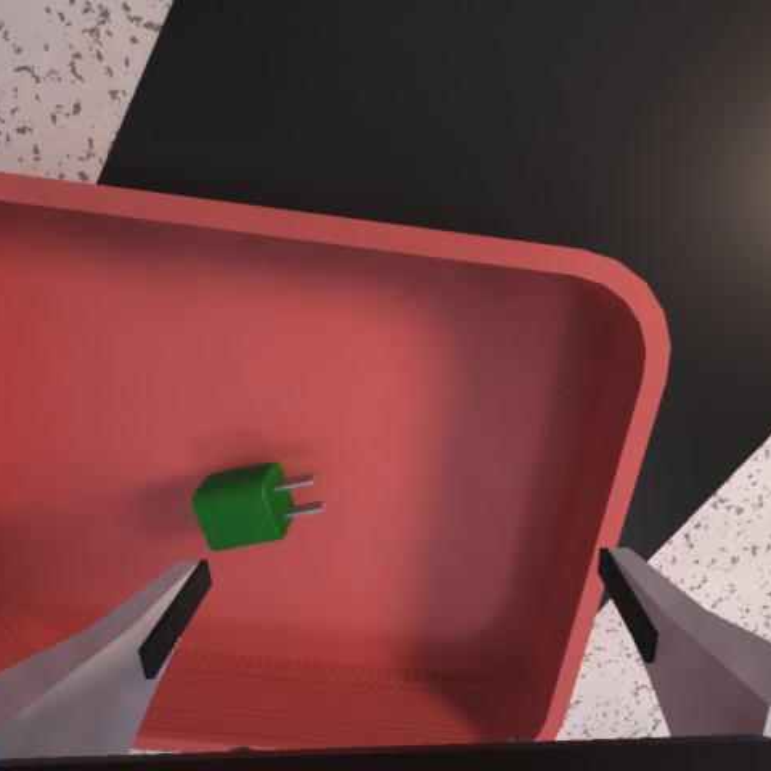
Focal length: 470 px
In the wrist camera frame, the gripper points at the tray at (x=302, y=370) by going up.
To point right at pixel (x=368, y=638), I need to shift 2.2 cm to the left and 10.4 cm down.
Seen from the hand camera, aiming at pixel (x=606, y=392) calls for a shift up.
On the wrist cam picture, pixel (x=375, y=376) is away from where the fingers aim, vertically, by 2.9 cm up.
Seen from the wrist camera, the plug at (x=249, y=505) is offset from the fingertips by 6.0 cm to the left.
Along the gripper's pointing direction, the plug at (x=249, y=505) lies ahead of the fingertips by 5.4 cm.
